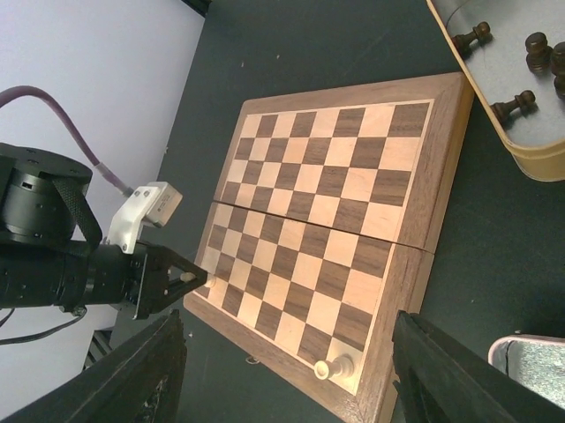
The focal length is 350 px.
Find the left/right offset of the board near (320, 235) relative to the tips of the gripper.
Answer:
Right 0.032 m
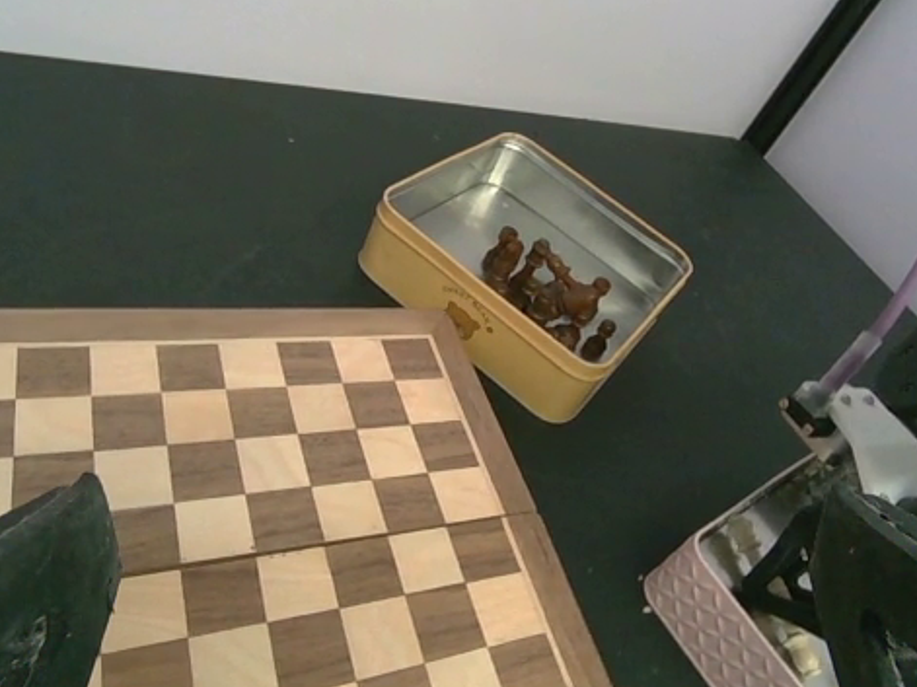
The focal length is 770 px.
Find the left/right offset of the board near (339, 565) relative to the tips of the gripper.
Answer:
Left 0.057 m
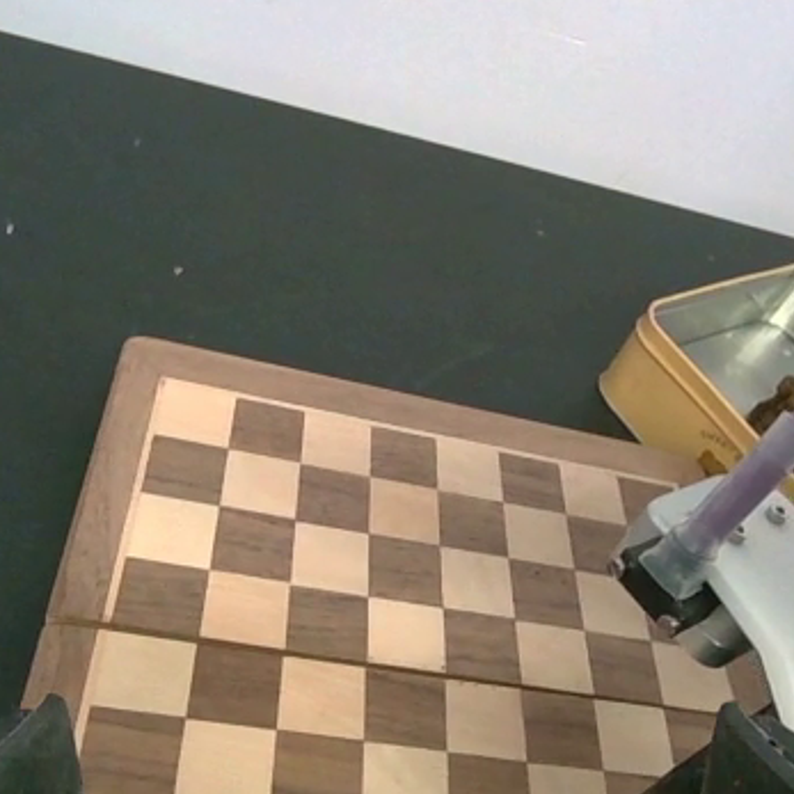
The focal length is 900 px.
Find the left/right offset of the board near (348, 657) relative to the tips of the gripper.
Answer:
Left 0.018 m
